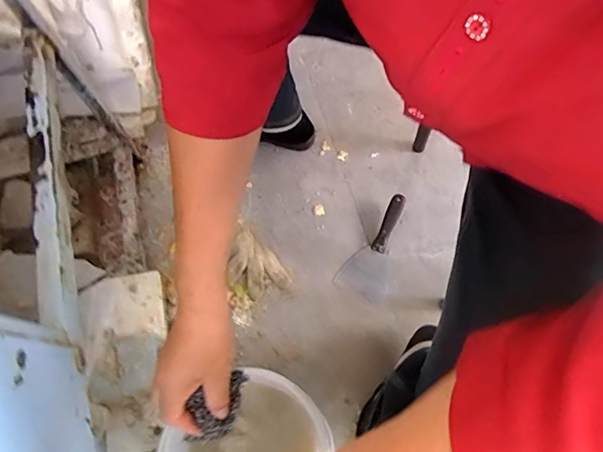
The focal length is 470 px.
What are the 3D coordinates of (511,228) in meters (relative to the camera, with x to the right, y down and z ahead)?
(0.176, 0.002, 0.396)

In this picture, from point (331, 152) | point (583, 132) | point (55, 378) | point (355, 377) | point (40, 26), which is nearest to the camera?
point (583, 132)

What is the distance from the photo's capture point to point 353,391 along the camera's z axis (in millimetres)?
849

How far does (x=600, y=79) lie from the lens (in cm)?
19.0

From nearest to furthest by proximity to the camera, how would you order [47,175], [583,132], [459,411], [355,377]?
[583,132], [459,411], [47,175], [355,377]

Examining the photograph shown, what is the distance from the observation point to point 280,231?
94.4 cm

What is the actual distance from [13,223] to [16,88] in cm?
25.2

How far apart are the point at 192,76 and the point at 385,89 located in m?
0.82

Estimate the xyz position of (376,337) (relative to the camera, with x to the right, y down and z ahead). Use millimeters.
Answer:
(138, 207, 879)

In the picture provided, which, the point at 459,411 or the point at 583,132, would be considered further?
the point at 459,411

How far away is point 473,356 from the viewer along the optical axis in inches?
12.24

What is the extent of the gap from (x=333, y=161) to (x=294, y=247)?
0.694 feet

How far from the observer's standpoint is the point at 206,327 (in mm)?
402

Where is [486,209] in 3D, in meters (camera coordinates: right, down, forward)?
(0.165, -0.014, 0.421)

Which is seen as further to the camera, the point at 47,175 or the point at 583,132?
the point at 47,175

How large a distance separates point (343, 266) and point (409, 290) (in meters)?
0.13

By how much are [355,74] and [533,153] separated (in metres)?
0.89

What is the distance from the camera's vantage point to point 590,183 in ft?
0.78

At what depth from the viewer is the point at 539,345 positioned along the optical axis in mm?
272

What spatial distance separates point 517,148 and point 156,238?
81.7 centimetres

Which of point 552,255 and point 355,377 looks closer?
point 552,255

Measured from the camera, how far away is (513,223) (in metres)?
0.40

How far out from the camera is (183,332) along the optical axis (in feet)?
1.35
